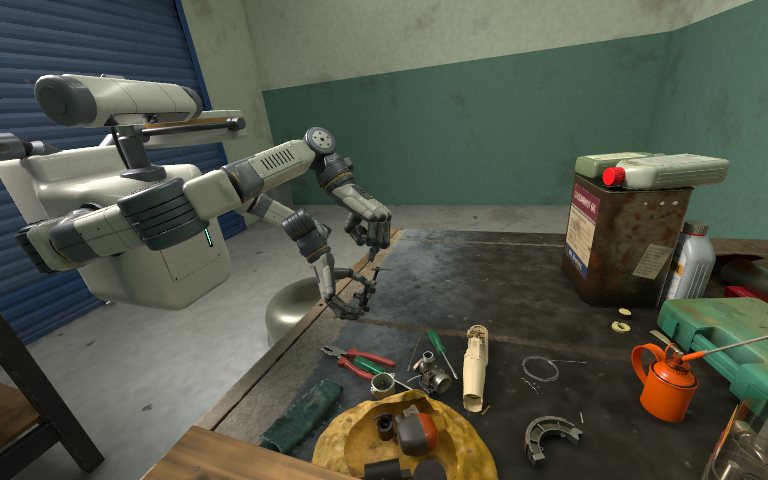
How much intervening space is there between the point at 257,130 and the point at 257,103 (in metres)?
0.276

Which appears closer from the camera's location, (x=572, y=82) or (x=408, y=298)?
(x=408, y=298)

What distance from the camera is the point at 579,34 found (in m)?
2.259

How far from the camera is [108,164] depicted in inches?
27.42

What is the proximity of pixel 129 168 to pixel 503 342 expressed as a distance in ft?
3.036

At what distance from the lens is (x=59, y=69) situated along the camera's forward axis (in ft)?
5.599

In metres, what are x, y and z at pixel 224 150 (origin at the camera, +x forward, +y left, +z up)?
(2.712, 1.413, 0.793)

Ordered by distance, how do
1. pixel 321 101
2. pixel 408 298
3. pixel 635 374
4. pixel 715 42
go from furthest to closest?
pixel 321 101 → pixel 715 42 → pixel 408 298 → pixel 635 374

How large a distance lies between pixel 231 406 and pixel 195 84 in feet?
8.909

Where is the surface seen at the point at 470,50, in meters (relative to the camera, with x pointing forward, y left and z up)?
(2.511, -0.709, 1.554)

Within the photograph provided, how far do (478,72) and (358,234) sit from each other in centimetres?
258.1

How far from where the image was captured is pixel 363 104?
295.5 cm

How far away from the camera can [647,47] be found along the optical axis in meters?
2.171

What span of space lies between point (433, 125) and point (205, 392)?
102.23 inches

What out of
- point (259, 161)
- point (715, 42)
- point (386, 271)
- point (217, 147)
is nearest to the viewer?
point (259, 161)

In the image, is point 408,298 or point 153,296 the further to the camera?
point 408,298

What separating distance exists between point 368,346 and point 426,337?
0.150 metres

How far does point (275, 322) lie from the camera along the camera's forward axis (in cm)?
130.4

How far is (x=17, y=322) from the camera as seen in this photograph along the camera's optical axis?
1.567m

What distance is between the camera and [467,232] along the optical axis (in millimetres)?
1386

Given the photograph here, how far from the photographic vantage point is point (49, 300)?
1.676 meters

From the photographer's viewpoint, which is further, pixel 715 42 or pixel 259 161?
pixel 715 42

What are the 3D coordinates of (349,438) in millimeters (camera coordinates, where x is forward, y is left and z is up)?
(561, 63, -364)
